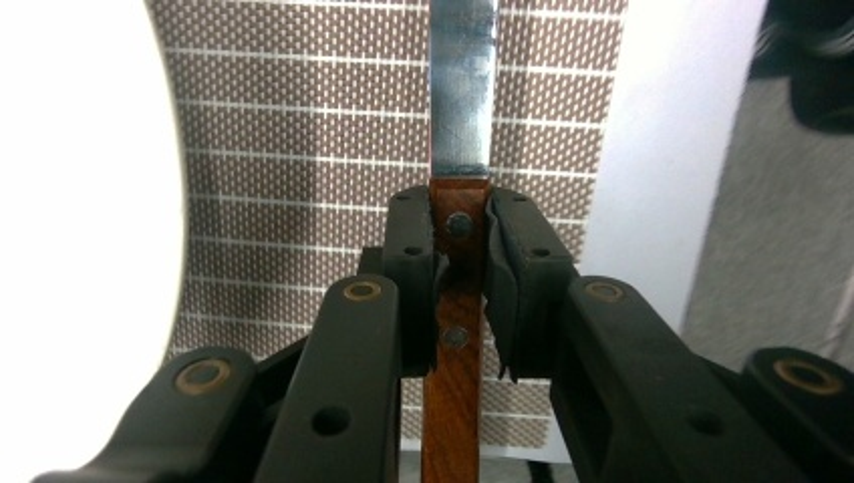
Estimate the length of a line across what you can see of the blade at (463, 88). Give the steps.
Physical size ~ 1.3 cm
Edge pixels: (430, 88), (492, 88)
Size in pixels = 492 - 430 = 62 px
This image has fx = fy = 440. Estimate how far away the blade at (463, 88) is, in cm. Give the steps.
Depth = focal length * physical size / size in pixels = 440 * 1.3 / 62 = 9.2 cm
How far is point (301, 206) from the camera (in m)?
0.122
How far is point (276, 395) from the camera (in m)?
0.070
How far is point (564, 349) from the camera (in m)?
0.077
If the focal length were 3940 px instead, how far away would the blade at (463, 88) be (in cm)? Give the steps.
Depth = focal length * physical size / size in pixels = 3940 * 1.3 / 62 = 82.6 cm
